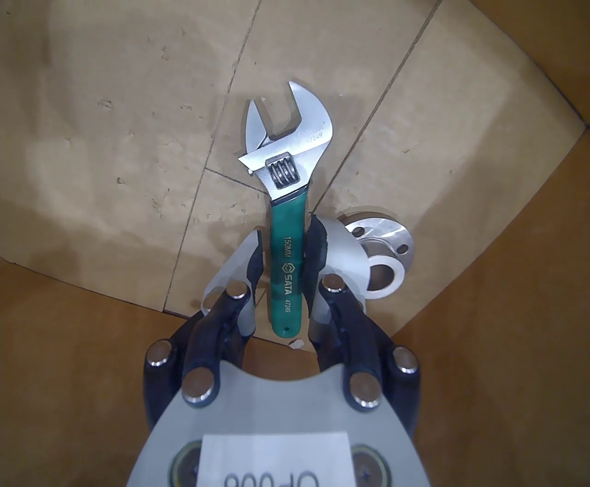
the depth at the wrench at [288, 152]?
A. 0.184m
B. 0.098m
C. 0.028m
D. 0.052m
B.
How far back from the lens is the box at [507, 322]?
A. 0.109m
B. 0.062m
A.
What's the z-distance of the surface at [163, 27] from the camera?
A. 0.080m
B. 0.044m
A.
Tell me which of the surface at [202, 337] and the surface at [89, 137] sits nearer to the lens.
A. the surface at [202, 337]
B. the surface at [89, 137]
A.
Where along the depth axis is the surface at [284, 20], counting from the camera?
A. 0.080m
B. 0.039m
A.
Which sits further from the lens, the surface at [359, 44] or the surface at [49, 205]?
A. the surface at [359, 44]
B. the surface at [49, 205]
B.
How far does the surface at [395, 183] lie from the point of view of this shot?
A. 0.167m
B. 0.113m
B.
